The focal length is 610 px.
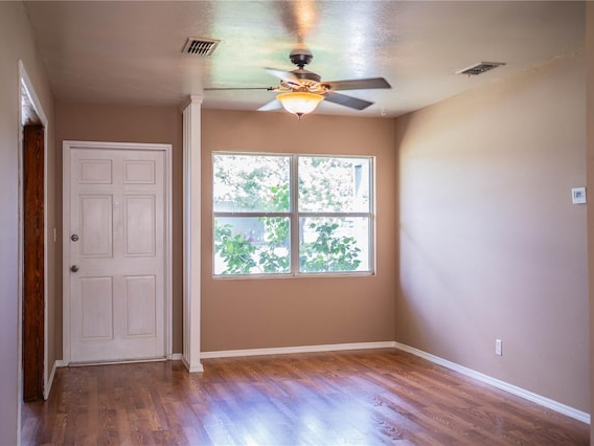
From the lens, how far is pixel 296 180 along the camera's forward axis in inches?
250

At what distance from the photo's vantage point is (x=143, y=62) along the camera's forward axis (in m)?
4.35

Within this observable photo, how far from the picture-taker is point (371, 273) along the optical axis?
6540 mm

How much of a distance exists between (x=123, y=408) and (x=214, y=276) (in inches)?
77.4

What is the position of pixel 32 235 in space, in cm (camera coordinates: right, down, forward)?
(-190, 9, 438)

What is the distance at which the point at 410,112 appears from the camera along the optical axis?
20.5 ft

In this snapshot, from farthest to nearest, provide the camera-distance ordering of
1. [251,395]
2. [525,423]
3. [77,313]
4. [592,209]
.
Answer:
1. [77,313]
2. [251,395]
3. [525,423]
4. [592,209]

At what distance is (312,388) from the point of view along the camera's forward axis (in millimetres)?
4843

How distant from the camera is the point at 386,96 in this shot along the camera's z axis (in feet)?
18.0

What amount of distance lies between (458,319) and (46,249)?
348 centimetres

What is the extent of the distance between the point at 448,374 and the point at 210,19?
3567mm

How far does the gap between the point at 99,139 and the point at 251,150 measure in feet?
4.79

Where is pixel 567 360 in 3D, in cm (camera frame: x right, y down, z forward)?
(186, 95, 418)

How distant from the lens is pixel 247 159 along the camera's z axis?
20.4 feet

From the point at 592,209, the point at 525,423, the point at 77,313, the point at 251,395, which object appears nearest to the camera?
the point at 592,209

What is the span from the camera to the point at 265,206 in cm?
624

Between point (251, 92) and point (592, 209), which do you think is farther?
point (251, 92)

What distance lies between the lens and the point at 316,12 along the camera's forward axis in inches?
131

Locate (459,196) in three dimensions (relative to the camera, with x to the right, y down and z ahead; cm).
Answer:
(145, -24, 543)

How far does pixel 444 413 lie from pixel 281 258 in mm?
2609

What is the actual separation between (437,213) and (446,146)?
0.64 metres

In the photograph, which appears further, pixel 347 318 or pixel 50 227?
pixel 347 318

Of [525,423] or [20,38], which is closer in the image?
[20,38]
